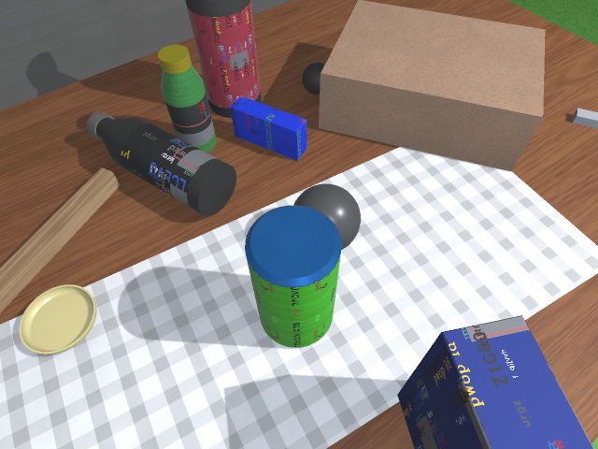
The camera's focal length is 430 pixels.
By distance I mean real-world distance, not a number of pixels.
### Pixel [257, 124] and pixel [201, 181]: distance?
About 11.4 cm.

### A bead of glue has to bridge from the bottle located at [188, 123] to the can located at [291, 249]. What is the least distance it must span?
About 19.9 cm.

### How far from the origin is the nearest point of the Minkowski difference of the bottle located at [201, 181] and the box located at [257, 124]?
About 6.4 cm.

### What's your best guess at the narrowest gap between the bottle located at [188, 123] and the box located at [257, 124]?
About 2.3 cm.

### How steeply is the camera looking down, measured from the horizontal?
About 55°.

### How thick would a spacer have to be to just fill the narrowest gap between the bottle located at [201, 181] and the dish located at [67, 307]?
About 12.0 cm.

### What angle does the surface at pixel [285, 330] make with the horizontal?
About 90°.

